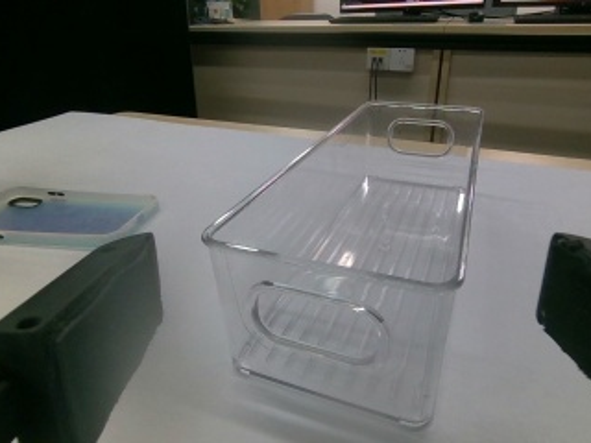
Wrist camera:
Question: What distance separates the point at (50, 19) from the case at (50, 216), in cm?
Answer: They're about 86.3 centimeters apart.

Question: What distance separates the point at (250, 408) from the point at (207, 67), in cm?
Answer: They're about 176.5 centimeters apart.

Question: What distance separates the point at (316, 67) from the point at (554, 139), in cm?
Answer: They're about 90.3 centimeters apart.

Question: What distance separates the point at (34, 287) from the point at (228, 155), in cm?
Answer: They're about 25.0 centimeters apart.

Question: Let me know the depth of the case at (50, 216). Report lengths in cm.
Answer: 34.6 centimeters or so.

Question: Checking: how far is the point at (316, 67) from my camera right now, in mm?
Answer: Depth: 1555 millimeters.

